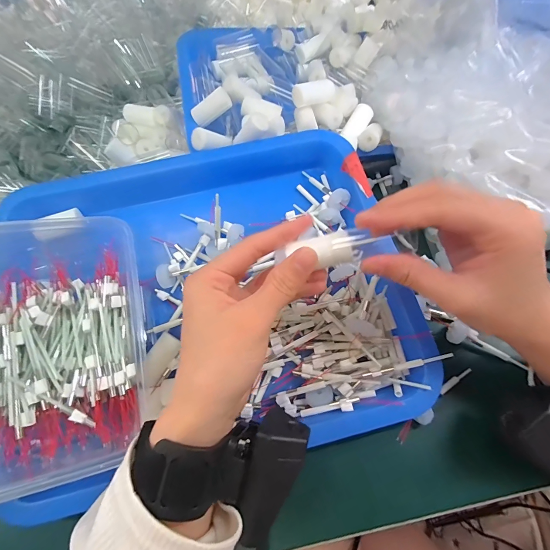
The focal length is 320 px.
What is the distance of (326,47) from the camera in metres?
0.389

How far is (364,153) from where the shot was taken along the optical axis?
1.057 feet

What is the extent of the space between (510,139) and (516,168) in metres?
0.024

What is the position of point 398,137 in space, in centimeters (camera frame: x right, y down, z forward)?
(12.2, -13.5, 31.2)

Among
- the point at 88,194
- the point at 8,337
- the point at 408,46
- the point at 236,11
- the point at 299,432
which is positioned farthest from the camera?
the point at 236,11

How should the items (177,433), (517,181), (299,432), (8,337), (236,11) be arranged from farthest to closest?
(236,11)
(517,181)
(8,337)
(299,432)
(177,433)

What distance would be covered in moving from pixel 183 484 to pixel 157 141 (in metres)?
0.319

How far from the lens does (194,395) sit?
16.3 cm

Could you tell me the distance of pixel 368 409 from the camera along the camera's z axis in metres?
0.229

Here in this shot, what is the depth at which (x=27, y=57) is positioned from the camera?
0.401m

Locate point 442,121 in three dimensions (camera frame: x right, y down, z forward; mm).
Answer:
(150, -138, 284)

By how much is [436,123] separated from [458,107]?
0.020 m

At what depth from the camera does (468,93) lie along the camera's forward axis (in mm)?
274

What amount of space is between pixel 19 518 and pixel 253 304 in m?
0.215

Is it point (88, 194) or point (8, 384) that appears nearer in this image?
point (8, 384)

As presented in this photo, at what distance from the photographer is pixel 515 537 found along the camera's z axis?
24.00 inches

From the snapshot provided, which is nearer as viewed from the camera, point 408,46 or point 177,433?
point 177,433

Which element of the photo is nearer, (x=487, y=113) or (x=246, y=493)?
(x=246, y=493)

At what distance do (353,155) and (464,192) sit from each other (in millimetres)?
145

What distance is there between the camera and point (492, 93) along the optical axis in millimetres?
264

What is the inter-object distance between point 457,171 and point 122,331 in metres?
0.302

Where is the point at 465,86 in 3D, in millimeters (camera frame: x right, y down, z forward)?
(167, -164, 277)

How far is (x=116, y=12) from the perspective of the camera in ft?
1.415
